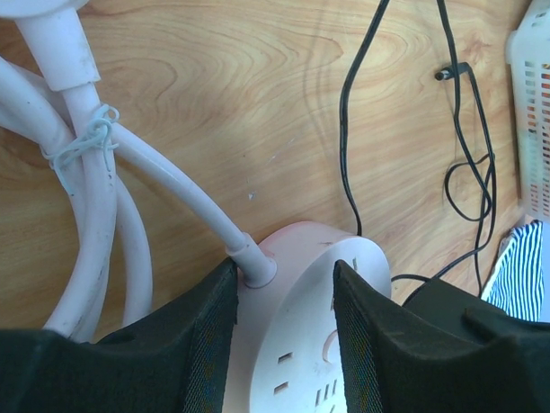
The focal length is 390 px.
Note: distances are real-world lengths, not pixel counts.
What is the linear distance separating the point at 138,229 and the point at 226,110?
53mm

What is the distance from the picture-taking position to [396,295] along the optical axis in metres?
0.279

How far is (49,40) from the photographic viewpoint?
0.082 metres

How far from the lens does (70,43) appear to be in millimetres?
84

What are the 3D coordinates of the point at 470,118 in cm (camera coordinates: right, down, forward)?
(16.0, -7.2, 31.0)

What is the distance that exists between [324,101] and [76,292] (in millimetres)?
129

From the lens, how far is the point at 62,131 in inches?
3.62

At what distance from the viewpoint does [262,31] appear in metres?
0.143

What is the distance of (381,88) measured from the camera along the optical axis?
8.16 inches

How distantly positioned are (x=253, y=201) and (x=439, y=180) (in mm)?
191

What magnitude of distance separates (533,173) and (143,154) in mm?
464

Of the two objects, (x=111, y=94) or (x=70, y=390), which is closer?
(x=70, y=390)

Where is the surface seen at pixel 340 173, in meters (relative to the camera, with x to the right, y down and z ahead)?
(0.033, -0.017, 0.196)

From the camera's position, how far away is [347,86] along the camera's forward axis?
0.608 feet

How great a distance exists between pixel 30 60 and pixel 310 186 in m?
0.118

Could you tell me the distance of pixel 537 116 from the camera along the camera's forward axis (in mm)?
360

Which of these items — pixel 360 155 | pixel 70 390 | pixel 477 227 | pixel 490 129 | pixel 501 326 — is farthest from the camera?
pixel 477 227

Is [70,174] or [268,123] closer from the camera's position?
[70,174]

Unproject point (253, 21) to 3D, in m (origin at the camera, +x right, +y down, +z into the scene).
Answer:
(-0.007, -0.066, 0.139)

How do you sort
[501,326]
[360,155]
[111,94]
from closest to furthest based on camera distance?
[111,94]
[501,326]
[360,155]

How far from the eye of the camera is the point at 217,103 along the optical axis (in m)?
0.136

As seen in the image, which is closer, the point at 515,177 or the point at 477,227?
the point at 477,227

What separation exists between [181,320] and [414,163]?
0.212m
